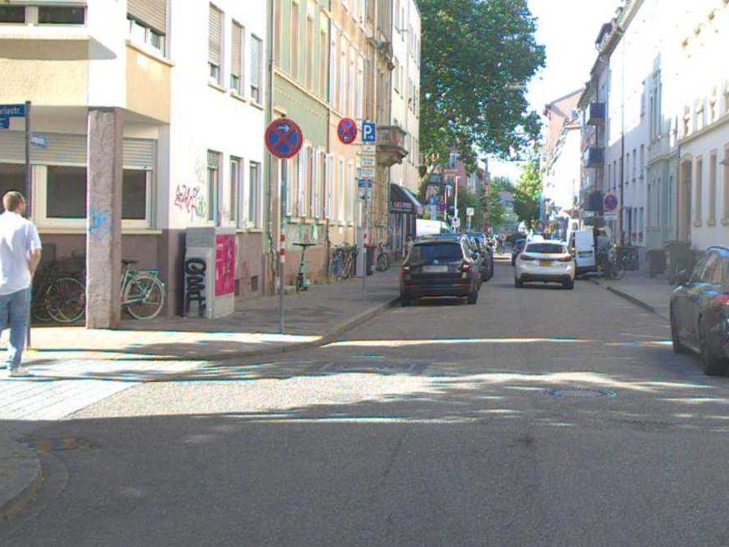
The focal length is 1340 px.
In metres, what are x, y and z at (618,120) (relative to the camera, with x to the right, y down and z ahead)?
(14.07, -8.08, 73.13)

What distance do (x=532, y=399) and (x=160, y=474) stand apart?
4.31 meters

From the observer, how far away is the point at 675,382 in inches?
551

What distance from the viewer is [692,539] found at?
21.7ft

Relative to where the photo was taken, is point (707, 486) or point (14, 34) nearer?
point (707, 486)

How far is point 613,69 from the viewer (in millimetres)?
77468

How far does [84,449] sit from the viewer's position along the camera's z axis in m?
9.86

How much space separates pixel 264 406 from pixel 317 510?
4520 millimetres

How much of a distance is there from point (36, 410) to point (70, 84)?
9010 mm

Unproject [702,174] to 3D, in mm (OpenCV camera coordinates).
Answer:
(10557, -2953, 40903)

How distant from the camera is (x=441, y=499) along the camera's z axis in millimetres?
7714

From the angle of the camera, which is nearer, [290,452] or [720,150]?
[290,452]

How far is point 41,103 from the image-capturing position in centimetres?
1999

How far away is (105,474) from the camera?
28.8ft

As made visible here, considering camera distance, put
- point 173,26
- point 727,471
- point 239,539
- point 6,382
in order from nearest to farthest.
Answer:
point 239,539 < point 727,471 < point 6,382 < point 173,26

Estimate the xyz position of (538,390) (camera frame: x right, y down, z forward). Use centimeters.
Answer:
(167, 108, 1284)

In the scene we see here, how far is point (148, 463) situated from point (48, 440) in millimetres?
1483

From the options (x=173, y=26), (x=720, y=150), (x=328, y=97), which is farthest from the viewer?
(x=328, y=97)

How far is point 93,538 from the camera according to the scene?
6.98 metres

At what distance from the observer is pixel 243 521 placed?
725 cm

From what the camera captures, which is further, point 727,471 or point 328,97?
point 328,97

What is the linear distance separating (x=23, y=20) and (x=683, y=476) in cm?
1448

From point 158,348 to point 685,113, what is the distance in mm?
31239
